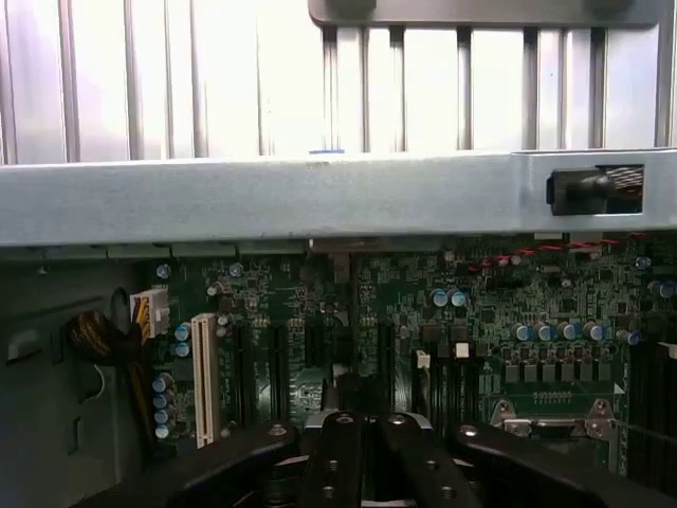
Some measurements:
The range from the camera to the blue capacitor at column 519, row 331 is two hundred twenty-seven millimetres.
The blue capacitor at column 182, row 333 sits two hundred thirty-one millimetres from the camera.
